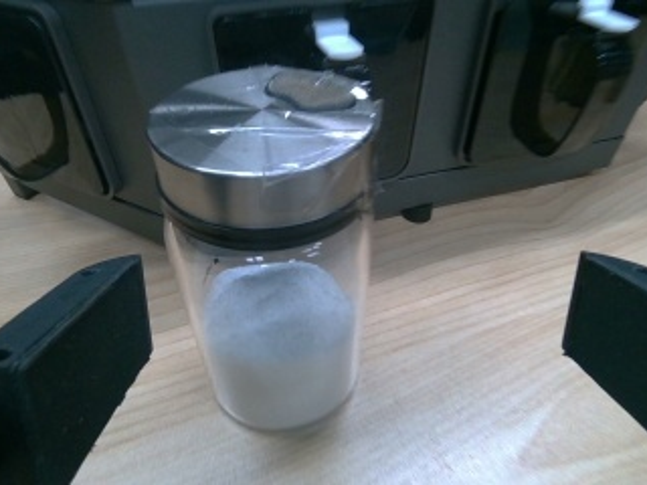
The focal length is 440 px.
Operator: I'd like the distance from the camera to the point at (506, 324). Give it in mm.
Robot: ~177 millimeters
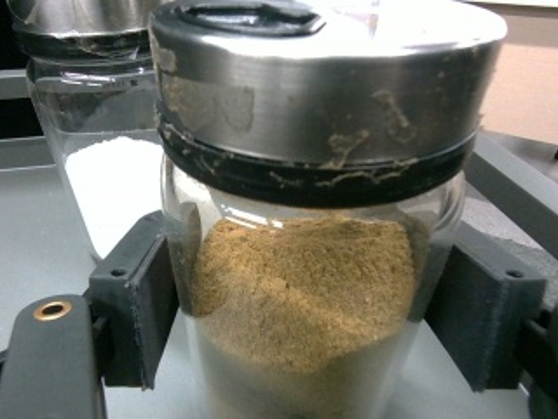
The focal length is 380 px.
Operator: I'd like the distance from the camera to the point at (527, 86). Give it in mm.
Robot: ~1148 millimeters
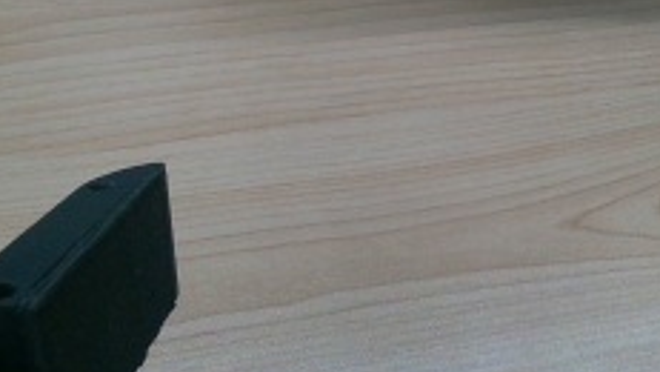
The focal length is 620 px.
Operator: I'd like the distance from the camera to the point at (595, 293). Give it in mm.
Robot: ~160 millimeters
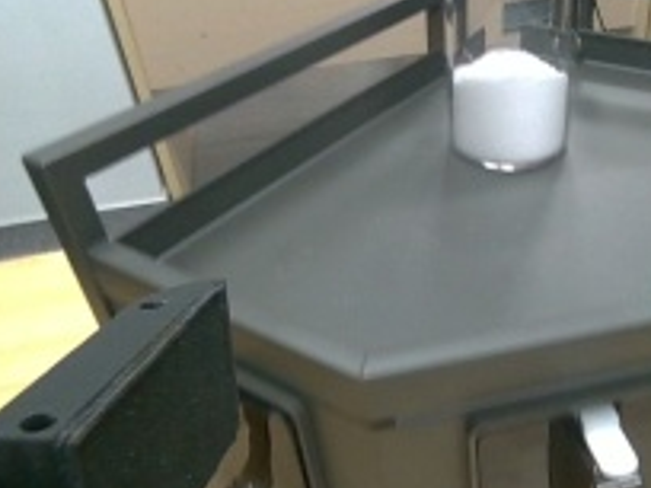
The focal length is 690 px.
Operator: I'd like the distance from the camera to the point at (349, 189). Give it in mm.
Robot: ~317 millimeters
